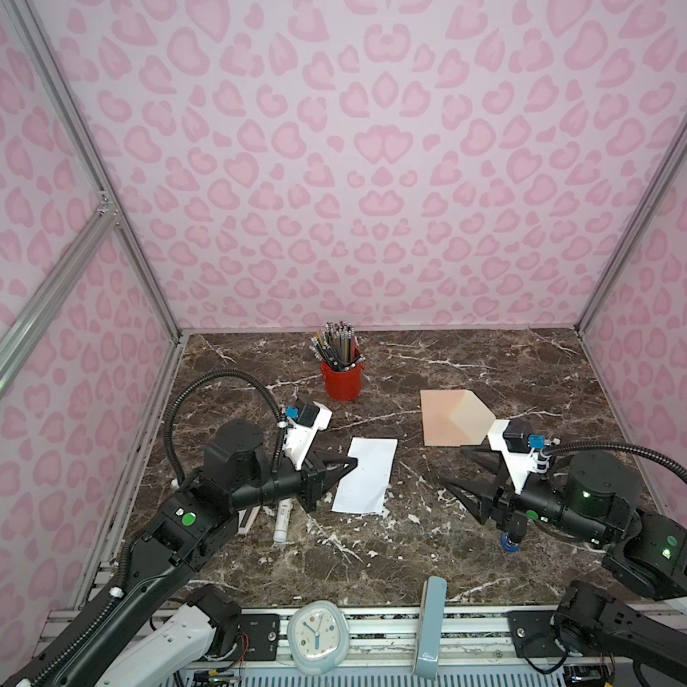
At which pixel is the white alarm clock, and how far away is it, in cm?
(319, 632), 72.8 cm
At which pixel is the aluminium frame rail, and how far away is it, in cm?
(375, 638), 75.9 cm
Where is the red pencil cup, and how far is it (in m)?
(342, 390), 1.079 m
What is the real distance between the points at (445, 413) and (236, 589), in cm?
59.4
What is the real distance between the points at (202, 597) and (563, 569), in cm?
65.6
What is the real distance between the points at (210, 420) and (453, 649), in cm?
70.4
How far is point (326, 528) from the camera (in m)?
0.876
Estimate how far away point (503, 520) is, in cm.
55.1
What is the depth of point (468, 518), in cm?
88.6
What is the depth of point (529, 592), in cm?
79.6
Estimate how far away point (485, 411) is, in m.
1.056
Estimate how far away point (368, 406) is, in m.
1.067
